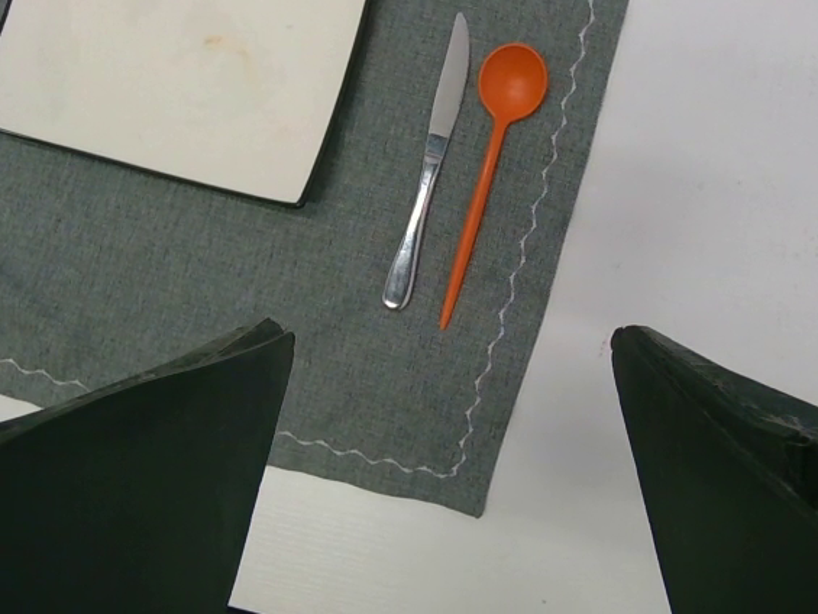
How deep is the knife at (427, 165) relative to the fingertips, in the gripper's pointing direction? Approx. 18.9 centimeters.
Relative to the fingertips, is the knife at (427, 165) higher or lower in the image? Higher.
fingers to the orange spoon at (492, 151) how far Approx. 21.5 centimeters.
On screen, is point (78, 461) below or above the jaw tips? Below.
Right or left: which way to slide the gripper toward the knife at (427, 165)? Left.
